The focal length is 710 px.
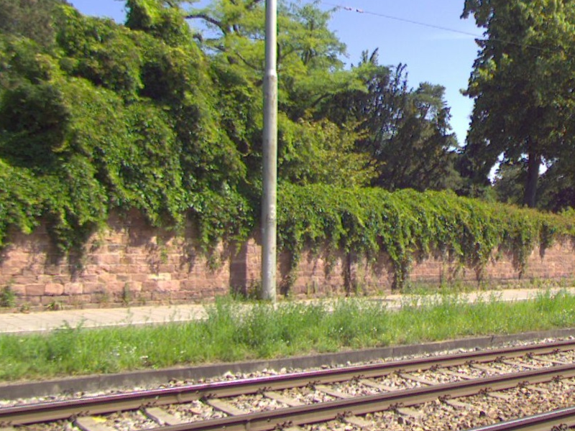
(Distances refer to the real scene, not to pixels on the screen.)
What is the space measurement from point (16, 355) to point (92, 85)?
26.1 ft

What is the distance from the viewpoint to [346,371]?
8.49m

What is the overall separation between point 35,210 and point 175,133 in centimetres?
304

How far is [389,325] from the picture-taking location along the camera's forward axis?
1067 centimetres

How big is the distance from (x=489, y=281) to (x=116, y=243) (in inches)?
450

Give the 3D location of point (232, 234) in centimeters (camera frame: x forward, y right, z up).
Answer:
(1603, -116, -41)

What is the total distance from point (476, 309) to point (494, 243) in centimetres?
900

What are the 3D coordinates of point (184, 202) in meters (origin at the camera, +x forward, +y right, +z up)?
(15.09, -2.04, 0.24)

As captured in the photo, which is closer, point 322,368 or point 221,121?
point 322,368

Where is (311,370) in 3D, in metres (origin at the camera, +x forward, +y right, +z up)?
(8.17, 0.28, -1.71)

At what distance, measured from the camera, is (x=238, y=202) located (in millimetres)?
15553

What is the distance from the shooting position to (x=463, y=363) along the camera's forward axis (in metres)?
9.22

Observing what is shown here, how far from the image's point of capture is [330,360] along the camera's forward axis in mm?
9265

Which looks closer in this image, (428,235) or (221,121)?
(221,121)

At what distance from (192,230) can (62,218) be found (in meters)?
2.66

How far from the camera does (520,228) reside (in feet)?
70.1

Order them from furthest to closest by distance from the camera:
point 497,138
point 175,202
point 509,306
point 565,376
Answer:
1. point 497,138
2. point 175,202
3. point 509,306
4. point 565,376

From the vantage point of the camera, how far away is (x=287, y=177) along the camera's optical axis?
787 inches

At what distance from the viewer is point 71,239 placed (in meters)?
14.2

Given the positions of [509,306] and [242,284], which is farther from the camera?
[242,284]

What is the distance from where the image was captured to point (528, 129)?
2748 centimetres

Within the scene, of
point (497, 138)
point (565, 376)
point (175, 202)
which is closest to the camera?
point (565, 376)

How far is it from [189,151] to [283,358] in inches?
283
